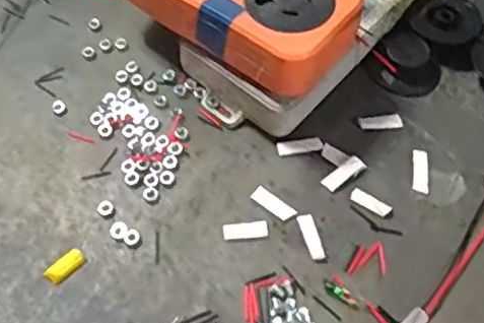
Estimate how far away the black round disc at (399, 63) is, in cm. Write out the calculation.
Edges: (377, 43), (436, 87)
Physical span ≈ 4.1 cm
Span in the image = √((436 - 377)² + (87 - 43)²) = 74 px
Focal length ≈ 630 px
Distance from the camera = focal length × physical span / span in the image = 630 × 4.1 / 74 = 34.9 cm
